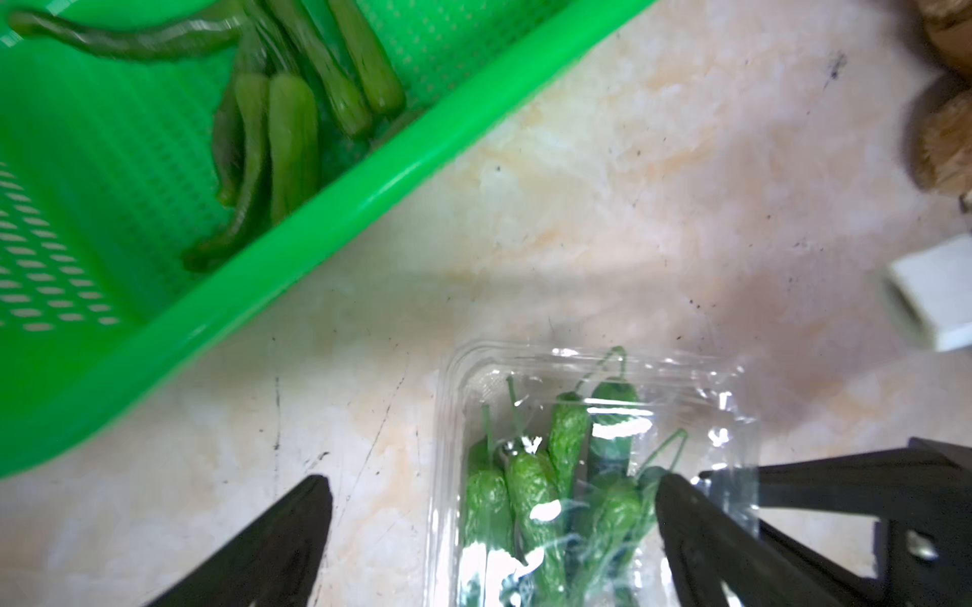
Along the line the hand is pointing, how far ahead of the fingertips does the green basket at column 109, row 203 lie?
about 0.128 m
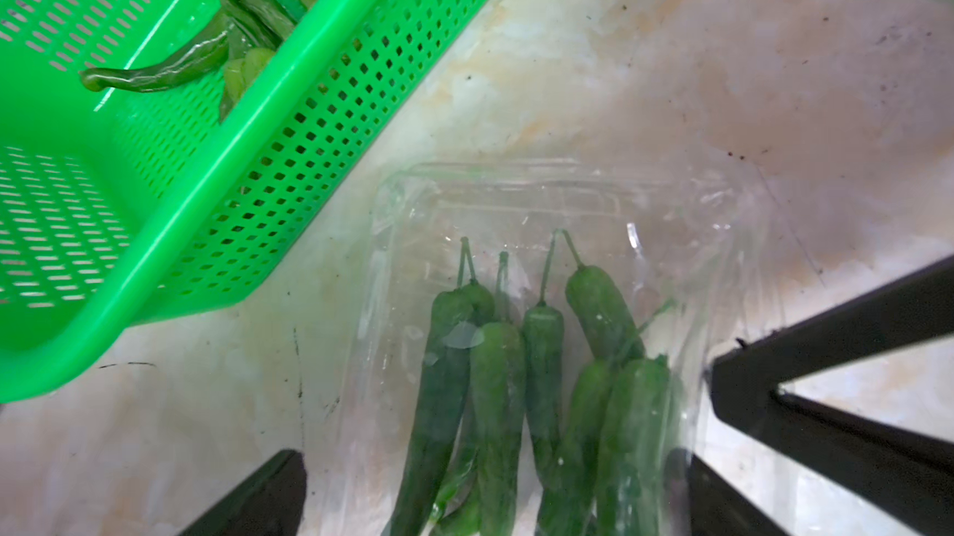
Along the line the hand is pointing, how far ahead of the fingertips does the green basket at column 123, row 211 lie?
about 0.168 m
